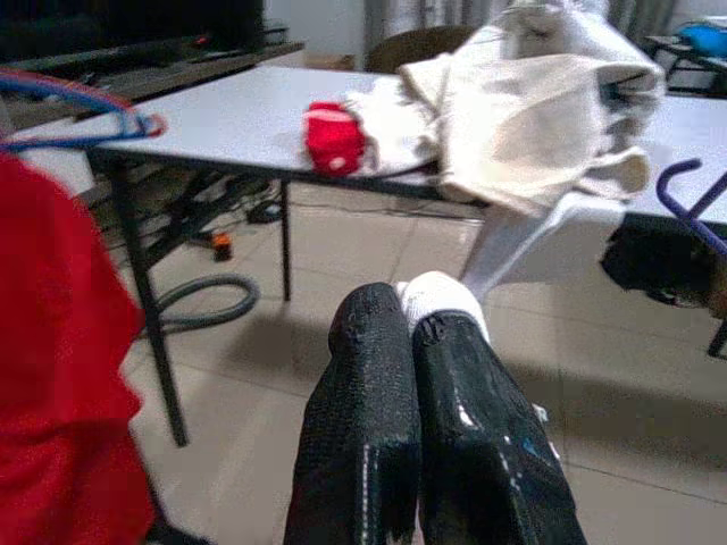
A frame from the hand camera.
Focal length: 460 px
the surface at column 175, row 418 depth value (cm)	97.9
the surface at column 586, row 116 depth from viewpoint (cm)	42.9
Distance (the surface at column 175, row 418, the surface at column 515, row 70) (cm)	91.1
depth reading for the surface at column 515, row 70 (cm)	49.6
